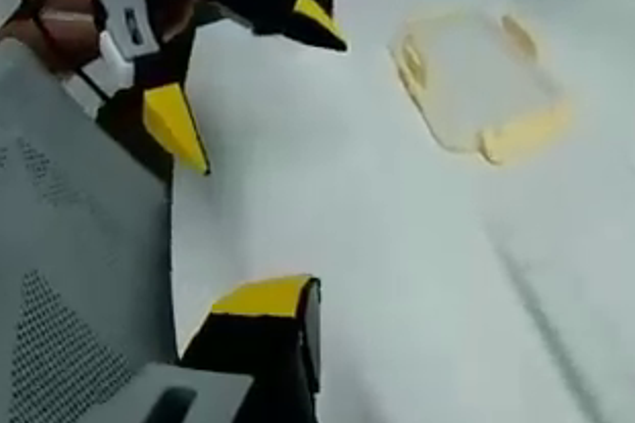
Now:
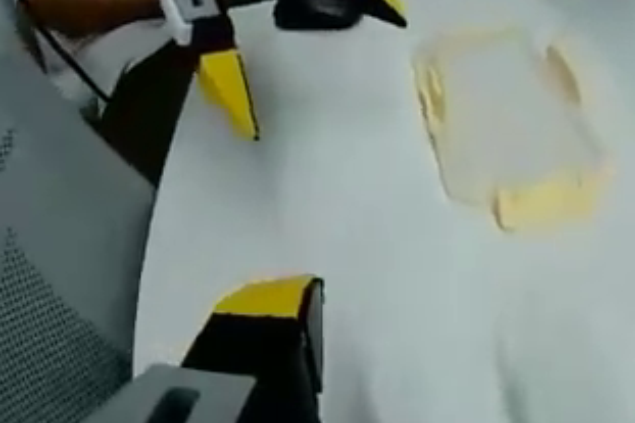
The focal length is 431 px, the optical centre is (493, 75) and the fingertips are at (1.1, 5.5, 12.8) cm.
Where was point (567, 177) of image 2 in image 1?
[539, 117]
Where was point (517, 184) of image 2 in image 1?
[498, 125]
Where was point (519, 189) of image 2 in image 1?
[500, 128]
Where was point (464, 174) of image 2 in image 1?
[450, 126]
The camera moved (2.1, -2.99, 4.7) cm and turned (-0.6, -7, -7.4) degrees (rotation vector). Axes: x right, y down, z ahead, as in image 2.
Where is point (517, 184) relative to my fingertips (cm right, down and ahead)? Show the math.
In image 1: (498, 125)
Lens distortion: small
With the camera's turn undone = (498, 125) rotated by (0.6, 7, 7.4) degrees = (545, 124)
Disparity in y = 124 - 184 = -60 px
Pixels from centre = 124 - 75 = 49 px
Depth = (focal length * move down - pixels from centre * move ahead) / disparity = (431 * (-2.99) - 49 * 4.7) / (-60) = (-1288.69 - 230.3) / (-60) = -1518.99 / (-60) = 25.3 cm
Right of the camera = (x - centre x) * depth / focal length = (517 - 493) * 25.3 / 431 = 1.4 cm
Down from the camera = (y - centre y) * depth / focal length = (184 - 75) * 25.3 / 431 = 6.4 cm
From the fingertips = (right, down, depth) - fingertips = (1.4, 6.4, 25.3) - (1.1, 5.5, 12.8) = (0.3, 0.9, 12.5) cm
Between the fingers? no
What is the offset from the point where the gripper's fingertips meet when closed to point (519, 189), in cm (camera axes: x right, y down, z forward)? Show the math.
In image 1: (500, 128)
Lens distortion: small
With the camera's turn undone = (500, 128) rotated by (0.6, 7, 7.4) degrees = (546, 128)
Disparity in y = 128 - 189 = -61 px
Pixels from centre = 128 - 75 = 53 px
Depth = (focal length * move down - pixels from centre * move ahead) / disparity = (431 * (-2.99) - 53 * 4.7) / (-61) = (-1288.69 - 249.1) / (-61) = -1537.79 / (-61) = 25.2 cm
Right of the camera ~ 1.6 cm
Down from the camera ~ 6.8 cm
From the fingertips = (right, down, depth) - fingertips = (1.6, 6.8, 25.2) - (1.1, 5.5, 12.8) = (0.5, 1.3, 12.4) cm
Between the fingers? no
